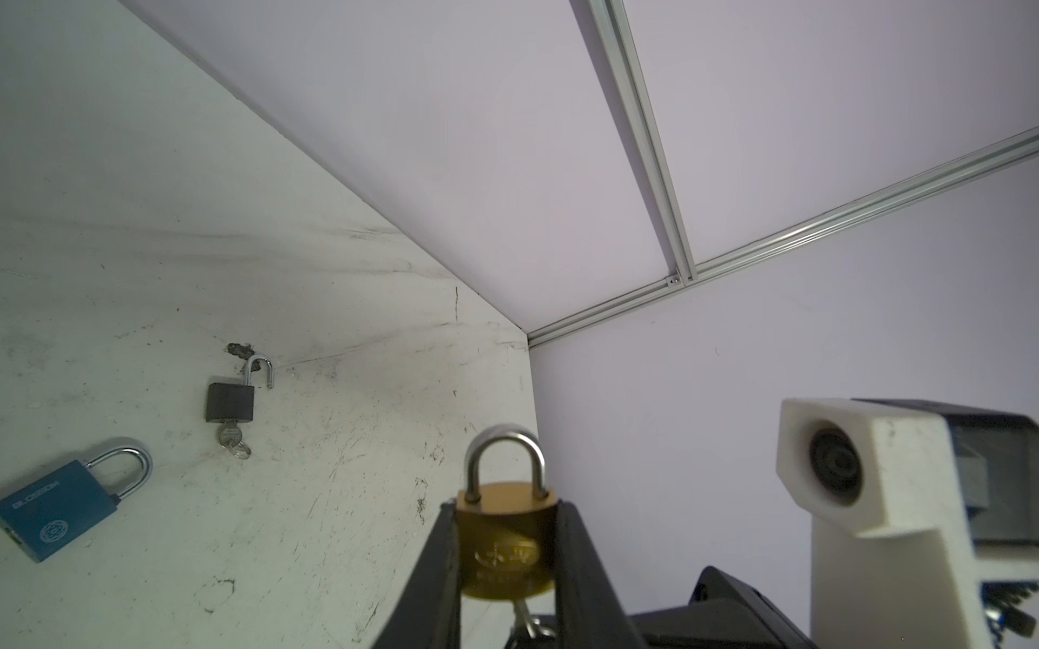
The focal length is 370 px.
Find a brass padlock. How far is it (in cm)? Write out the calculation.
Location: (503, 512)
Edge pixels: (456, 510), (555, 514)
Span in pixels = √((555 − 456)² + (514 − 510)²) = 99 px
Physical span ≈ 2.4 cm
Depth = focal length × physical span ÷ span in pixels = 370 × 2.4 ÷ 99 = 9.0 cm
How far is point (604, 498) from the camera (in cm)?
74.0
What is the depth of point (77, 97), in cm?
28.6
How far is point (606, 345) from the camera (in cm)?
84.5
